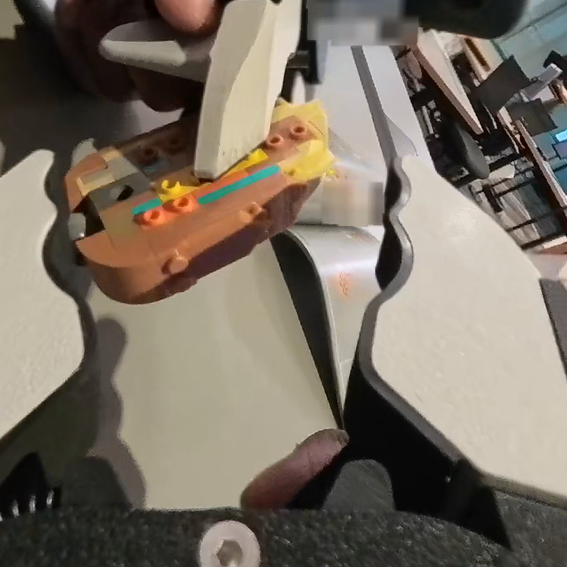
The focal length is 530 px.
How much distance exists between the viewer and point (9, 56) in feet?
0.668

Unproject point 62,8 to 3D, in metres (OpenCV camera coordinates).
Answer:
(-0.092, -0.114, 0.193)

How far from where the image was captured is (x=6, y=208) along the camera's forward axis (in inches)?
3.74

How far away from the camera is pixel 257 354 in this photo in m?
0.278

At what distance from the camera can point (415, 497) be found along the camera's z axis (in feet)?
0.258

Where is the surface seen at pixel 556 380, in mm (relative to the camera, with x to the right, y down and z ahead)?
(36, 12, 80)

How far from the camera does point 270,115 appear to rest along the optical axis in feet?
0.482

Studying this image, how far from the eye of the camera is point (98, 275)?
5.01 inches

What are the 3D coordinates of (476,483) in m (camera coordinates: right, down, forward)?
(0.021, 0.021, 0.069)

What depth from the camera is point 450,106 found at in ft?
8.784

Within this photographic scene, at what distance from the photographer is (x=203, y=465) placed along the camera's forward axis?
0.224 meters

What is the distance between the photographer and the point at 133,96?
0.219 m
